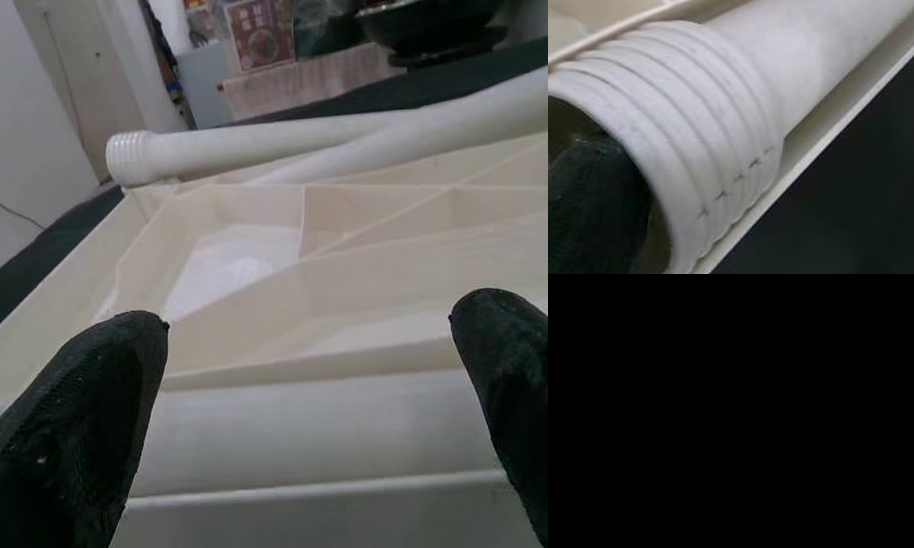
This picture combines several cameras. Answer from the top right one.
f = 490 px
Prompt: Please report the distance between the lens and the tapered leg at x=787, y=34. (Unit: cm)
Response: I'd say 12.1 centimeters.

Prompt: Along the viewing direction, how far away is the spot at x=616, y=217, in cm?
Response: Approximately 7.6 centimeters.

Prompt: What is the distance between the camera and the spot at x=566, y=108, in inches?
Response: I'd say 3.3 inches.

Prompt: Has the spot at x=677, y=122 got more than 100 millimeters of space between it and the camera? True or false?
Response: False.

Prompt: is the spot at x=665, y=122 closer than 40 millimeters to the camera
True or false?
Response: False.

